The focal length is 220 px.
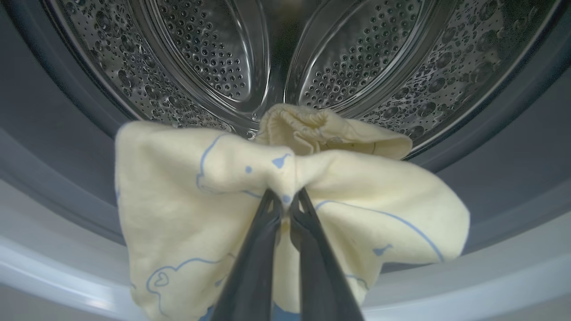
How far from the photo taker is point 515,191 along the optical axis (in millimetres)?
110

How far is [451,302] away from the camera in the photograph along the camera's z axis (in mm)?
164

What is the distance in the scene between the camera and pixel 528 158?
0.364ft

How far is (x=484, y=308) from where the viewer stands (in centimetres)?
15.7
